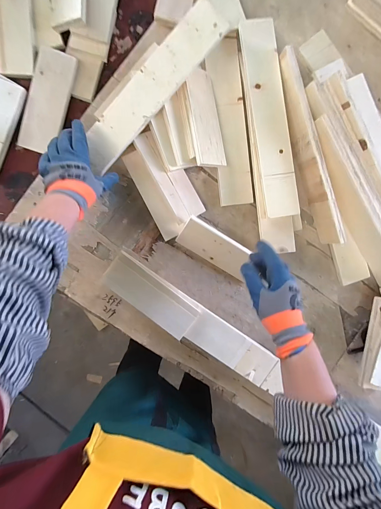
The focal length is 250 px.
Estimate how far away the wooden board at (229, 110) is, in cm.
54.9
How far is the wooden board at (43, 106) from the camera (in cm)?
50.9
